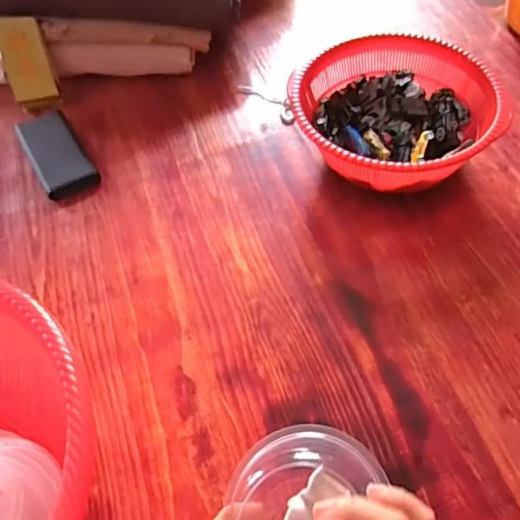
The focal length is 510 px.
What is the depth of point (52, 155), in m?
0.634
